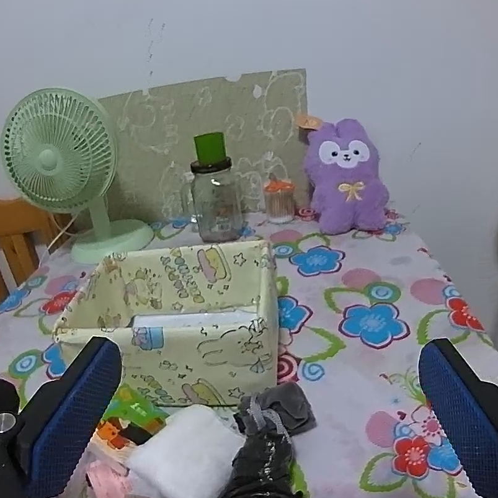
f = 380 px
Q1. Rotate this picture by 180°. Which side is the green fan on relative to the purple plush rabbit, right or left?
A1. right

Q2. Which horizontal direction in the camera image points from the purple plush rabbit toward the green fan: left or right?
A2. left

